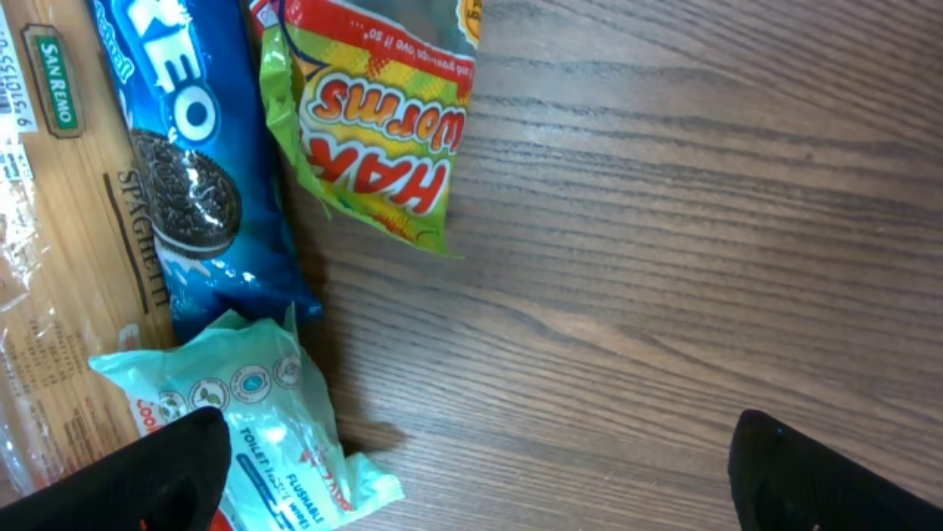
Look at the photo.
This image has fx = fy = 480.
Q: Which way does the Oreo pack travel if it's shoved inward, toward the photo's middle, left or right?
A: right
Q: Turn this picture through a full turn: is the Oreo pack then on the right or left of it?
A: left
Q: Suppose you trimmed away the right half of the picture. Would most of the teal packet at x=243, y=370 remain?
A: yes
